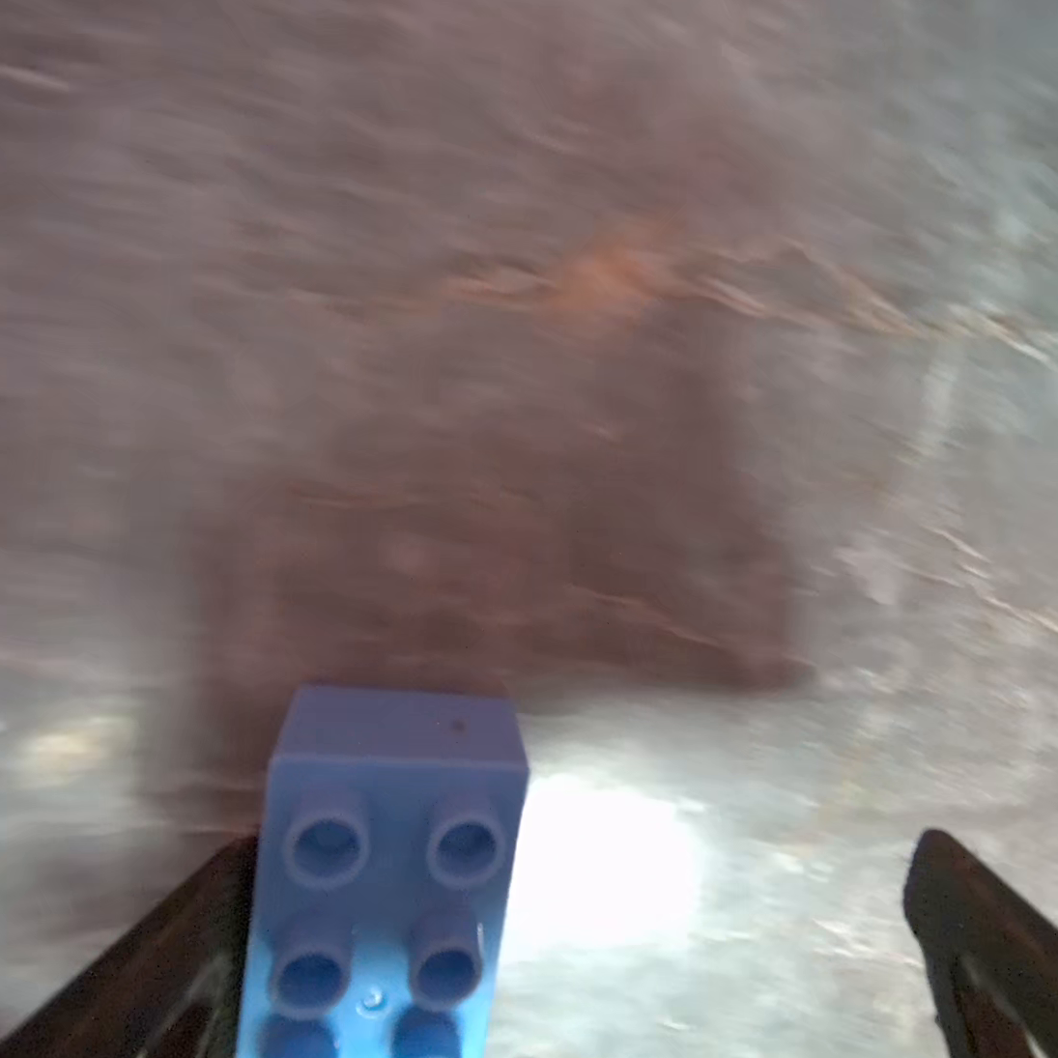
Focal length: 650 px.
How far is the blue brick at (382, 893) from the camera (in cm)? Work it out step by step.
Physical size ≈ 3.1 cm
Edges: (256, 879), (504, 908)
Apparent size = √((504 - 256)² + (908 - 879)²) = 250 px
Distance = focal length × physical size / apparent size = 650 × 3.1 / 250 = 8.1 cm
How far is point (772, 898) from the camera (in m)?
0.123
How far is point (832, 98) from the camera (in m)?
0.100
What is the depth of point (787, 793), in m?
0.120
